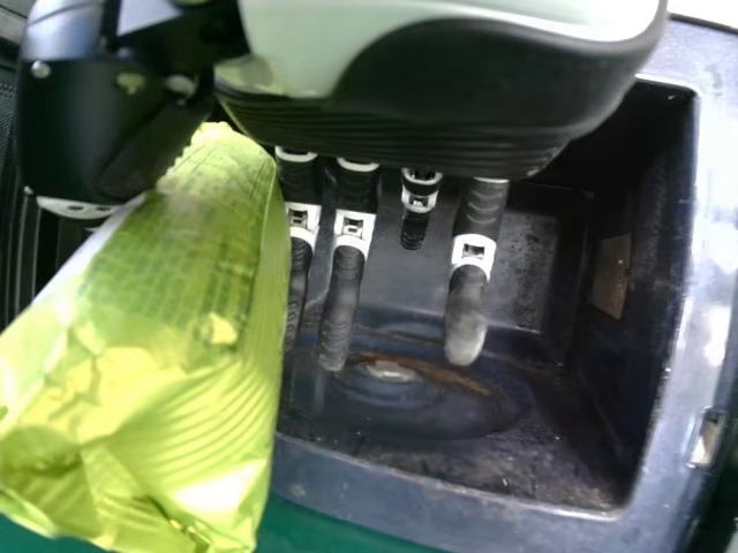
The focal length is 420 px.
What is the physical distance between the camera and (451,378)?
34.6 centimetres

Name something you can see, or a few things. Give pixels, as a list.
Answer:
- packet (162, 357)

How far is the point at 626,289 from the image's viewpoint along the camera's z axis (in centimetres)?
23.0

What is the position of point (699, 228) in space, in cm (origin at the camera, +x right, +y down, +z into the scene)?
(13.2, -0.8, 14.7)

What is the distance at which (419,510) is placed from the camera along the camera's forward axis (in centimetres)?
16.9

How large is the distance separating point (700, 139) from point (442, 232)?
0.33m

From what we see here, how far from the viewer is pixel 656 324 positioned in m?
0.17

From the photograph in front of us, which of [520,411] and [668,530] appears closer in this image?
[668,530]

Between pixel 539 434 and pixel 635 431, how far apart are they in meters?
0.08

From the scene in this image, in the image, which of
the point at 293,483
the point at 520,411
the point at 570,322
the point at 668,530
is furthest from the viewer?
the point at 570,322

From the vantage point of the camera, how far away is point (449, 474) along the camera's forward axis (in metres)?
0.18

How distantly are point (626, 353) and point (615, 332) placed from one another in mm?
35

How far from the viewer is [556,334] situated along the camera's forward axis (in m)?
0.40

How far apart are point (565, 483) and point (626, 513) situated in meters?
0.04

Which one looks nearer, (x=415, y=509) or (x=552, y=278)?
(x=415, y=509)

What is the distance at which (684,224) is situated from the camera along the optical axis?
0.511 feet

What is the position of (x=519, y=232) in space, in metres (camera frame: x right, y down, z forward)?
(0.143, -0.018, 0.439)

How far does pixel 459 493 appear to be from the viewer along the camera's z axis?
16.6cm
